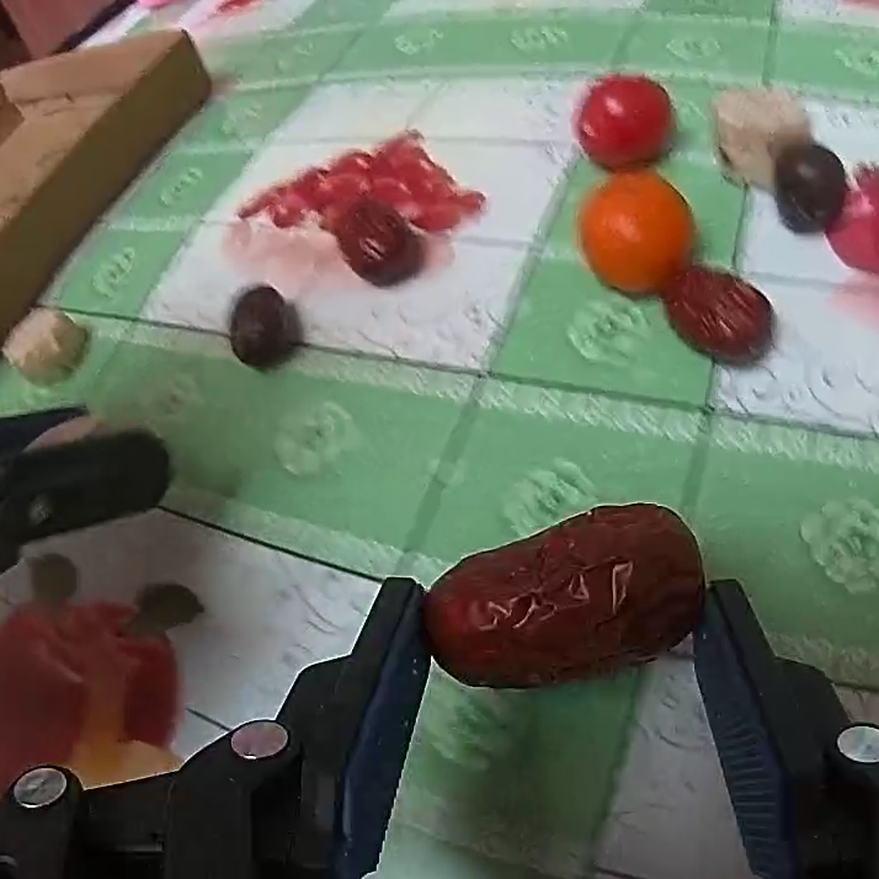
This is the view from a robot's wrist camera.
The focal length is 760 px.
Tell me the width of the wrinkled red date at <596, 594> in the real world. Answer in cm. About 2.4 centimetres.
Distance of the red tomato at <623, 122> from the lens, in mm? About 213 millimetres.
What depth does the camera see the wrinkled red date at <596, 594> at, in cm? About 10.9 centimetres.
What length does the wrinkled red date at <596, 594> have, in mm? About 44 millimetres.
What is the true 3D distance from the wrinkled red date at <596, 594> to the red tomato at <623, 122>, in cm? About 15.3 centimetres.
